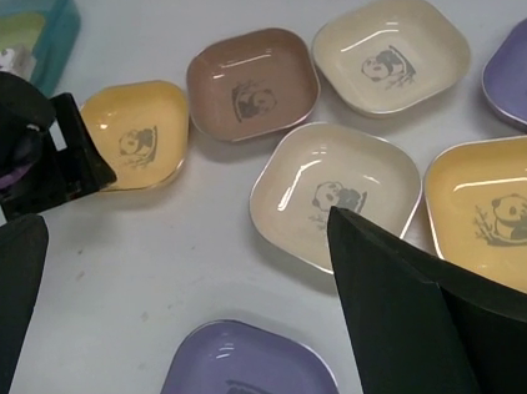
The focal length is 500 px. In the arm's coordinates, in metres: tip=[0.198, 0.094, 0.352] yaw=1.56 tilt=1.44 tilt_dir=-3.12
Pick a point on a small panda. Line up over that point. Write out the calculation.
Small panda: pixel (516, 223)
Spot straight below the gripper: (297, 378)
Gap right in the picture ≈ 0.208 m
Gap up in the picture ≈ 0.118 m
Picture right, in the arm's axes = (cos(yaw), sin(yaw)) = (cos(1.56), sin(1.56)) = (0.011, 1.000)
Picture up, in the arm's axes = (-sin(yaw), cos(yaw)) = (-1.000, 0.011)
Move = gap right · picture right + gap up · picture up = 0.208 · (0.011, 1.000) + 0.118 · (-1.000, 0.011) = (-0.116, 0.209) m
Goal = tip + move = (0.198, 0.094) + (-0.116, 0.209) = (0.082, 0.303) m
Distance to move = √((-0.116)² + 0.209²) = 0.239 m
Already lined up (within 0.02 m)? 0.239 ≥ 0.02, so no
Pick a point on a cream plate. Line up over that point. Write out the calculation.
Cream plate: pixel (327, 165)
Spot straight below the gripper: (297, 378)
Gap right in the picture ≈ 0.053 m
Gap up in the picture ≈ 0.204 m
Picture right, in the arm's axes = (cos(yaw), sin(yaw)) = (cos(1.56), sin(1.56)) = (0.011, 1.000)
Picture up, in the arm's axes = (-sin(yaw), cos(yaw)) = (-1.000, 0.011)
Move = gap right · picture right + gap up · picture up = 0.053 · (0.011, 1.000) + 0.204 · (-1.000, 0.011) = (-0.203, 0.055) m
Goal = tip + move = (0.198, 0.094) + (-0.203, 0.055) = (-0.005, 0.149) m
Distance to move = √((-0.203)² + 0.055²) = 0.210 m
Already lined up (within 0.02 m)? 0.210 ≥ 0.02, so no
